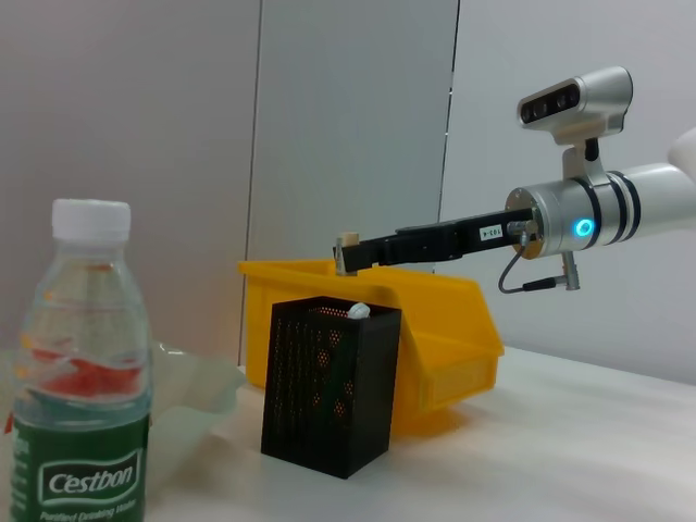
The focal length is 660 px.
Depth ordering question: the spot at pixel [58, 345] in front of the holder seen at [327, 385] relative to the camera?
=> Yes.
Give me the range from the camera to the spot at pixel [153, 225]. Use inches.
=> ~23.9 inches.
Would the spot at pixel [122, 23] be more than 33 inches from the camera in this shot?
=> No.
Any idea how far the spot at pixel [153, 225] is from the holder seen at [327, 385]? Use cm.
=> ~25.2 centimeters.
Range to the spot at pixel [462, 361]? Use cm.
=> ~56.1 centimeters.
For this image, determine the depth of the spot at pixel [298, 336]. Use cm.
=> ~46.5 centimeters.
